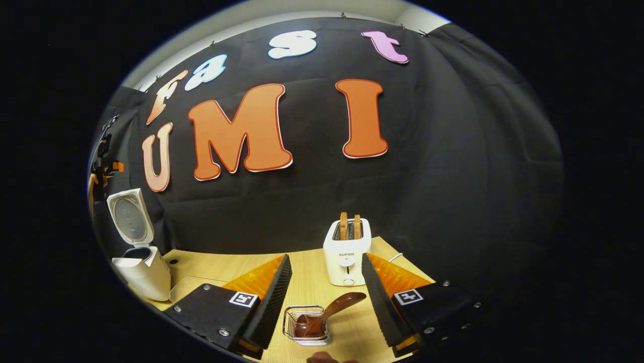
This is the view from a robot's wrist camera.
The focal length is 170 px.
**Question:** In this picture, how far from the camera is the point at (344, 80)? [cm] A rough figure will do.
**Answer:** 43

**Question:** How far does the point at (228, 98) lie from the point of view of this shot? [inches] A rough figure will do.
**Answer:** 16

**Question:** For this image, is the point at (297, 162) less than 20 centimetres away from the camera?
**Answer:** no

